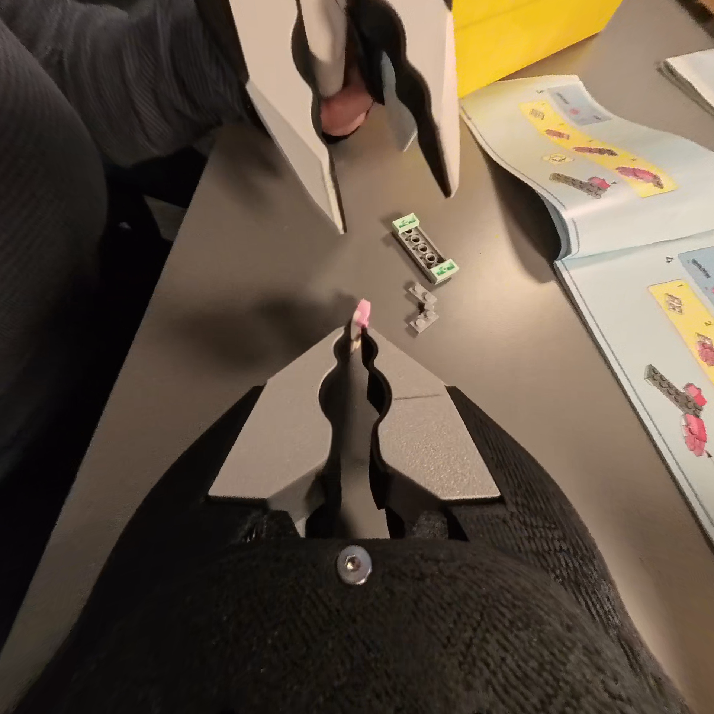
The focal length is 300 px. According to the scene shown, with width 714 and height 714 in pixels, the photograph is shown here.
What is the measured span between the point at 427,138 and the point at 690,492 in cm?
20.7

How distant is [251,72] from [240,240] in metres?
0.085

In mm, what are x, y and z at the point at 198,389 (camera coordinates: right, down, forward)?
(-79, 16, 150)

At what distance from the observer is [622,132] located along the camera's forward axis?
22.8 cm

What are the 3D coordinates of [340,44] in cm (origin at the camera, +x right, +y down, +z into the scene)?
(-0.8, -15.3, 14.6)

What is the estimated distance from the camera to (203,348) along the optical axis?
0.158m

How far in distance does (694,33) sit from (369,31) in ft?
1.458

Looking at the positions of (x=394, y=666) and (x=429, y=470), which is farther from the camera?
(x=429, y=470)

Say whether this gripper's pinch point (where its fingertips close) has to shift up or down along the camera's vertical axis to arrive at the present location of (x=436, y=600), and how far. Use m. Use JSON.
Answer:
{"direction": "down", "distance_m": 0.051}

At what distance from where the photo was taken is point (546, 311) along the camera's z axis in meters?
0.180

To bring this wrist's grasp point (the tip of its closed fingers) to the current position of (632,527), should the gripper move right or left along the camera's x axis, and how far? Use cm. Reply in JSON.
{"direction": "right", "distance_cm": 13.0}

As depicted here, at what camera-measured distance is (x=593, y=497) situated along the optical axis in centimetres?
14.4

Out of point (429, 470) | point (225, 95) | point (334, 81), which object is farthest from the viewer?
point (225, 95)

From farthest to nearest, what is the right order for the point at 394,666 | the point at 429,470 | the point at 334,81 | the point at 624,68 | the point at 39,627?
the point at 624,68, the point at 334,81, the point at 39,627, the point at 429,470, the point at 394,666

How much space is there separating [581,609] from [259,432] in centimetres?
7.3

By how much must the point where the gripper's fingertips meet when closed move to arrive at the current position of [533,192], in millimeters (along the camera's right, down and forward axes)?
(127, -105, 62)

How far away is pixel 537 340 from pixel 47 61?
0.383 m

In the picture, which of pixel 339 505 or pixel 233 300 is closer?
pixel 339 505

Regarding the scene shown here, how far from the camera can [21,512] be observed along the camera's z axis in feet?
0.692

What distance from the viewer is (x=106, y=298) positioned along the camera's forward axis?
0.822ft

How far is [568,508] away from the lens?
0.207 ft

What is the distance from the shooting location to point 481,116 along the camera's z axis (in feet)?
0.793

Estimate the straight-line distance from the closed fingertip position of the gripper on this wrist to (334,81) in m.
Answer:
0.138

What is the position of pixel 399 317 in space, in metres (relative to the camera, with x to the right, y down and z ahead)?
(0.024, -0.023, 0.173)

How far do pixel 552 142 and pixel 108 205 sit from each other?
40.4 centimetres

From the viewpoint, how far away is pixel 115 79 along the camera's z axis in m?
0.216
